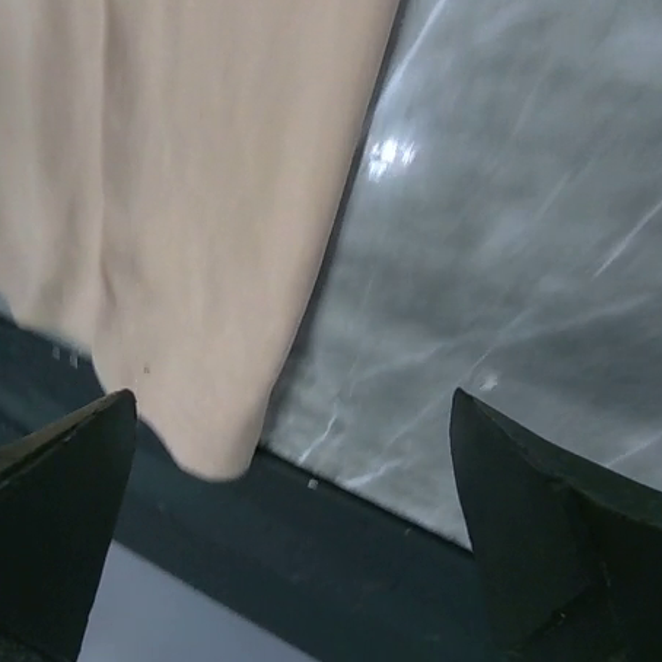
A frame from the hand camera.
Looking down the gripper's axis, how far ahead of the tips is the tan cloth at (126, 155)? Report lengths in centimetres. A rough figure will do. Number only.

11

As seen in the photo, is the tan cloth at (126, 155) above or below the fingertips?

Above

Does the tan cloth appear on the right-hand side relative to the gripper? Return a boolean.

False

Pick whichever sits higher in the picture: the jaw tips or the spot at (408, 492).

The jaw tips

